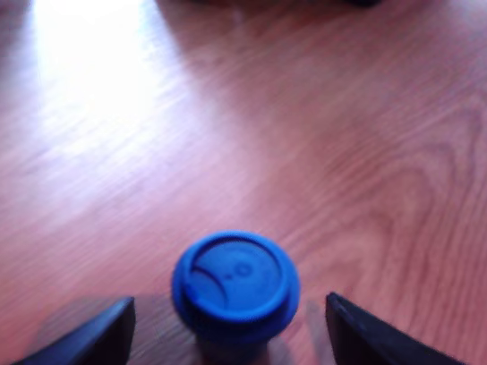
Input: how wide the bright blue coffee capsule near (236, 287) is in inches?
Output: 1.3
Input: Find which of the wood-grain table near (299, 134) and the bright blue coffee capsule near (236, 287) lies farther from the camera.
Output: wood-grain table
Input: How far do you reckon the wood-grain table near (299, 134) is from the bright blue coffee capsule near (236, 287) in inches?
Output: 5.1
